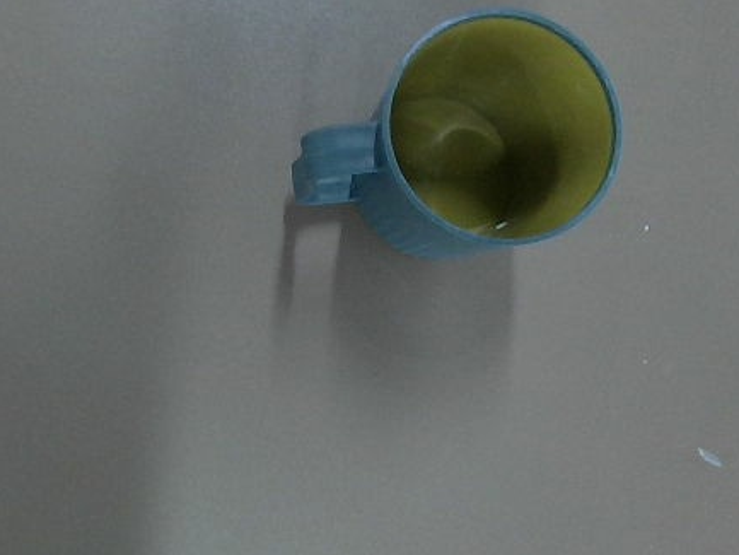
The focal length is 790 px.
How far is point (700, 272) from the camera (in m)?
0.377
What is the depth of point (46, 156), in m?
0.351
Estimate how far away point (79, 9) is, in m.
0.357
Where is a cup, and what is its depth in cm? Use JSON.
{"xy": [490, 142], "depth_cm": 36.6}
